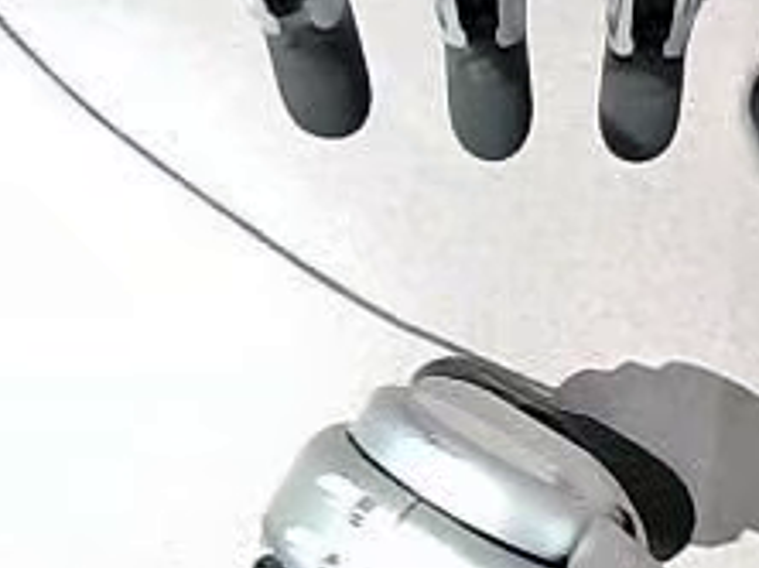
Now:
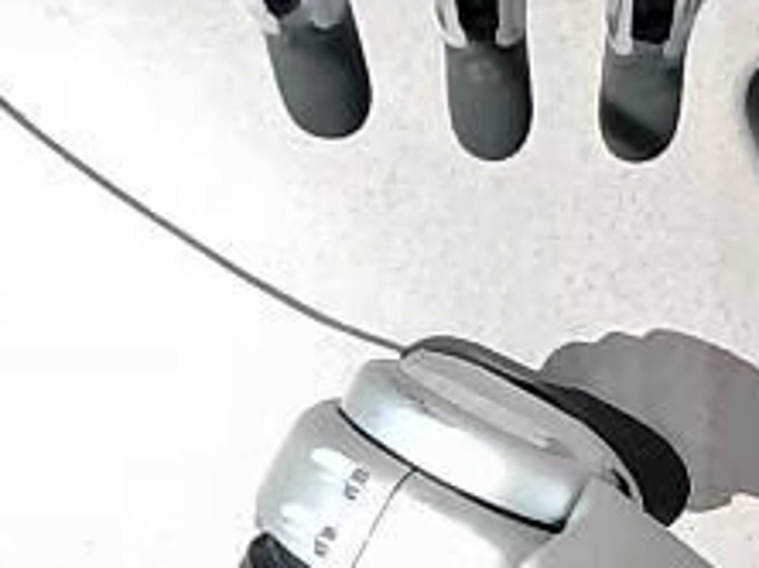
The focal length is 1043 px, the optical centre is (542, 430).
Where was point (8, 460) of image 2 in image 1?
[20, 460]
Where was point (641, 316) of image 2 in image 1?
[655, 345]
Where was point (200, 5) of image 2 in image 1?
[233, 21]
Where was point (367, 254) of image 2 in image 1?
[386, 273]
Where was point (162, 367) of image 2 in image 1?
[177, 376]
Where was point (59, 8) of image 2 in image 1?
[96, 18]
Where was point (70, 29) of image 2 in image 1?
[105, 39]
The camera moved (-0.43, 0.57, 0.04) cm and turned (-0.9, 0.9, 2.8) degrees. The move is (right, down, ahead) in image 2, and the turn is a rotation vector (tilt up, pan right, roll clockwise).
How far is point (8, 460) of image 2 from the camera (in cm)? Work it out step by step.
Same point in image 1: (20, 460)
Lens distortion: too large to triangulate
Depth: about 63.7 cm
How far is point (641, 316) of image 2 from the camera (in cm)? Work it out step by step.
Same point in image 1: (655, 345)
Lens distortion: small
With the camera's turn undone = (655, 345) rotated by (0.9, -0.9, -2.8) degrees = (634, 324)
Parallax in y = 324 - 316 = 8 px, too small to triangulate
Depth: about 68.4 cm
